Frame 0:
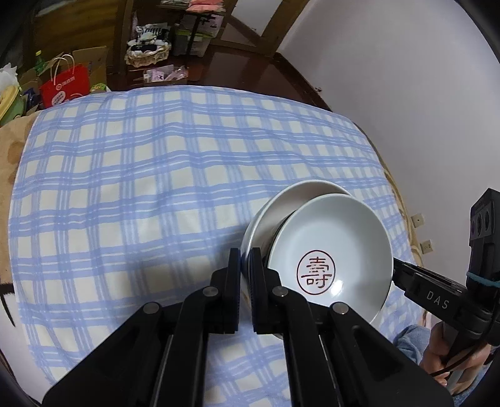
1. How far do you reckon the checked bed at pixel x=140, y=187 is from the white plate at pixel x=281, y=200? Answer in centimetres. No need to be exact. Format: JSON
{"estimate_cm": 18}
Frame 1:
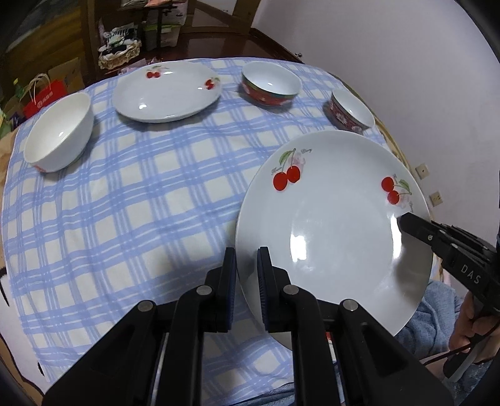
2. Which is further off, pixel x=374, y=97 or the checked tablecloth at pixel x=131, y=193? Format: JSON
{"estimate": "pixel x=374, y=97"}
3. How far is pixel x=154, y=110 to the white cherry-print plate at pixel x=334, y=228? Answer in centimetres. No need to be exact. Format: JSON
{"estimate_cm": 30}
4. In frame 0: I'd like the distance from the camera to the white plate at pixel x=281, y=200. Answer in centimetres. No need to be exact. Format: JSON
{"estimate_cm": 14}
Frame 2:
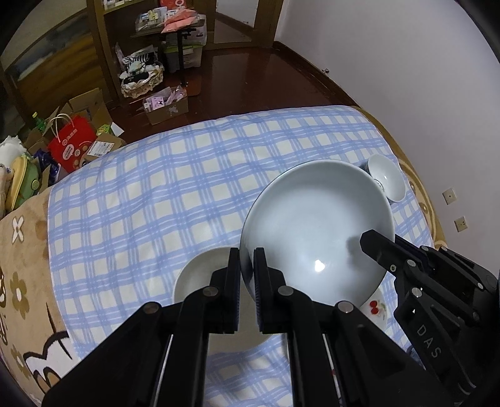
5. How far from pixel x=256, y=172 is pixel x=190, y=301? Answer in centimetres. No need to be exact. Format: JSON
{"estimate_cm": 29}
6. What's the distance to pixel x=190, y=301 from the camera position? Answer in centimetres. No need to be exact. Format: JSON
{"estimate_cm": 7}
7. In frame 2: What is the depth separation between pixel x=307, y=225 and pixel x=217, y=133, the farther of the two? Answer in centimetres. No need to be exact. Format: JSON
{"estimate_cm": 21}
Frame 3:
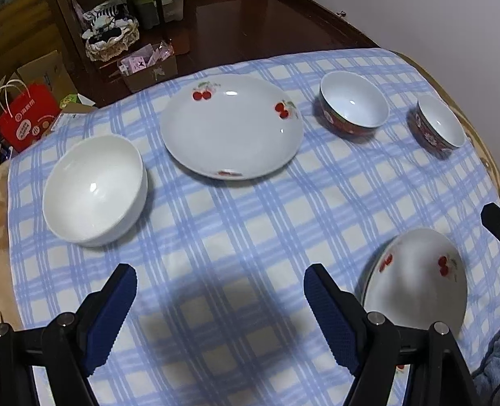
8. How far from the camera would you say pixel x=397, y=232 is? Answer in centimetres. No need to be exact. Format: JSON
{"estimate_cm": 29}
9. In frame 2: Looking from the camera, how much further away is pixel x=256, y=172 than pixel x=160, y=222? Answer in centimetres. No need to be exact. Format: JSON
{"estimate_cm": 6}
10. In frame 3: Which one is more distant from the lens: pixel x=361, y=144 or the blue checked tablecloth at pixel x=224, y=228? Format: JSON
{"estimate": "pixel x=361, y=144"}
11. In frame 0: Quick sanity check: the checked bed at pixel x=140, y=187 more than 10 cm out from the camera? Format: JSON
{"estimate": true}
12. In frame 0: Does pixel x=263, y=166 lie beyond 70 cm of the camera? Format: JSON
{"estimate": false}
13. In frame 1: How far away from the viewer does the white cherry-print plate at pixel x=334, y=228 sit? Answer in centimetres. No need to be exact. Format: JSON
{"estimate_cm": 15}
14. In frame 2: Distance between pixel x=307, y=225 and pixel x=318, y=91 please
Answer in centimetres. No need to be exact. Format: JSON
{"estimate_cm": 160}
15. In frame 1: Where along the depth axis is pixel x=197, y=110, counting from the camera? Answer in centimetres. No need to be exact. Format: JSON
{"estimate_cm": 24}
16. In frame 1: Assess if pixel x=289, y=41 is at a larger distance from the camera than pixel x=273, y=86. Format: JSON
{"estimate": true}
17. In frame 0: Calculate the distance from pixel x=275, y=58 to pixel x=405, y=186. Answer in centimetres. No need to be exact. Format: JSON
{"estimate_cm": 184}
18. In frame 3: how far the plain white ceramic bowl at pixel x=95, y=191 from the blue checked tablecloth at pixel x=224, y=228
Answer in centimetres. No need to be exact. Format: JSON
{"estimate_cm": 17}
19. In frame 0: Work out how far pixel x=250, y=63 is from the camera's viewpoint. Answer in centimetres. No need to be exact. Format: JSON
{"estimate_cm": 146}
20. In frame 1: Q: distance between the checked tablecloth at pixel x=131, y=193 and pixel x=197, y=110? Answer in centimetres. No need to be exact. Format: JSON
{"estimate_cm": 14}
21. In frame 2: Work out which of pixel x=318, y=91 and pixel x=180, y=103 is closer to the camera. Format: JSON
{"estimate": "pixel x=180, y=103"}
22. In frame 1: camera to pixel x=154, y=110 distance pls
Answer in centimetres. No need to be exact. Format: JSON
{"estimate_cm": 25}
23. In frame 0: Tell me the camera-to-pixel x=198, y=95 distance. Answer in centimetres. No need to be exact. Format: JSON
{"estimate_cm": 31}
